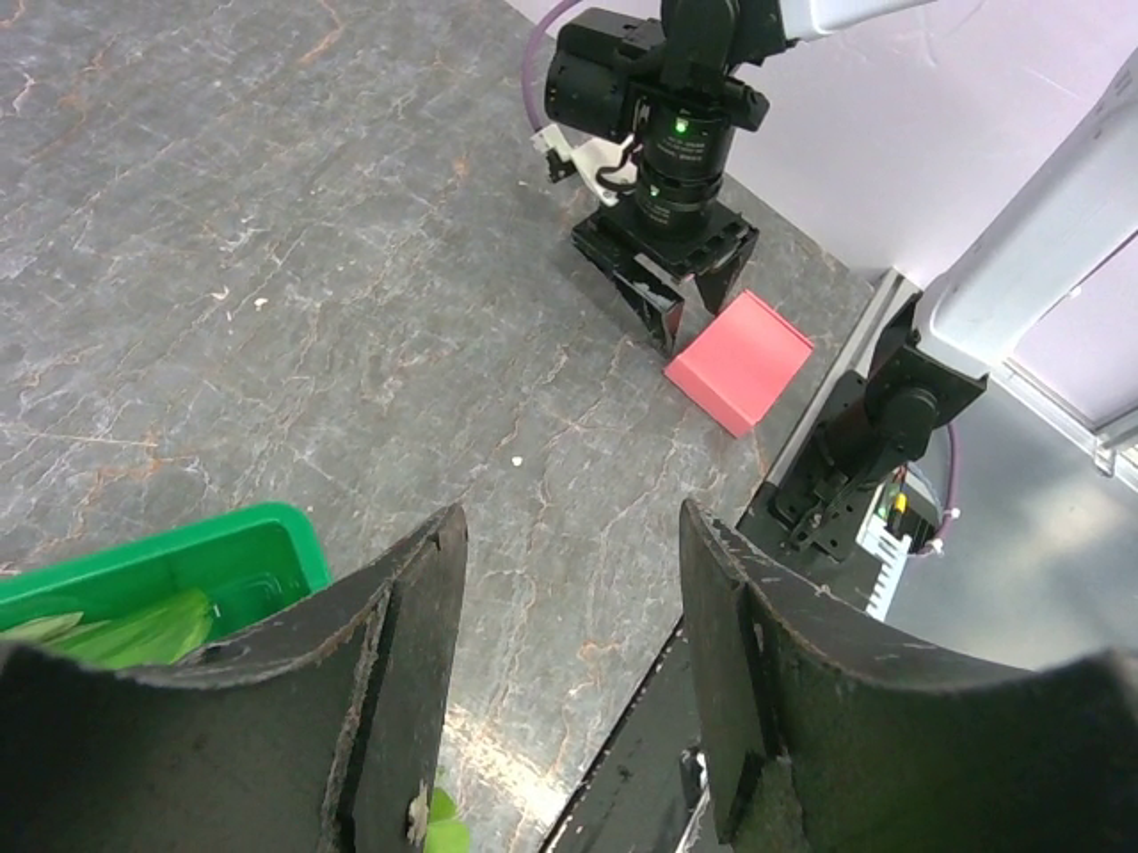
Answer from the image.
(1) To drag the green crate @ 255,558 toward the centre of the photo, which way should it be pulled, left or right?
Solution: right
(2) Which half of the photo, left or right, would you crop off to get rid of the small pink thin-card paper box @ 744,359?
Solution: right
